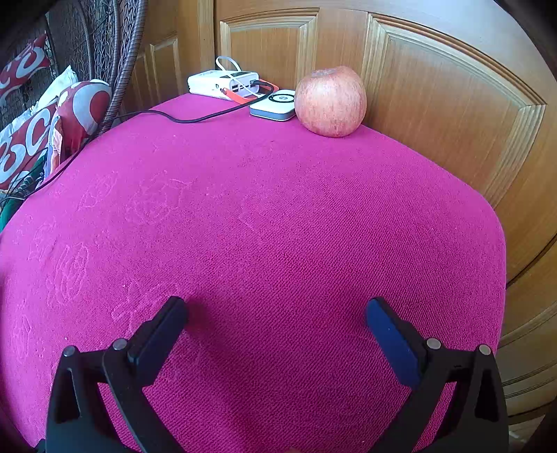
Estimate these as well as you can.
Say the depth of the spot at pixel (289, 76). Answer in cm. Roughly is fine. 28
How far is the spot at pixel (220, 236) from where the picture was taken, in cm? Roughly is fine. 14
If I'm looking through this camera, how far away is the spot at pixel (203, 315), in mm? 108
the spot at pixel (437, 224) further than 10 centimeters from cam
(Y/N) Y
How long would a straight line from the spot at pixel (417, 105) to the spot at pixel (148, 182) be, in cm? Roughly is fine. 32
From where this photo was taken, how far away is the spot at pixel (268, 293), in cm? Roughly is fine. 12
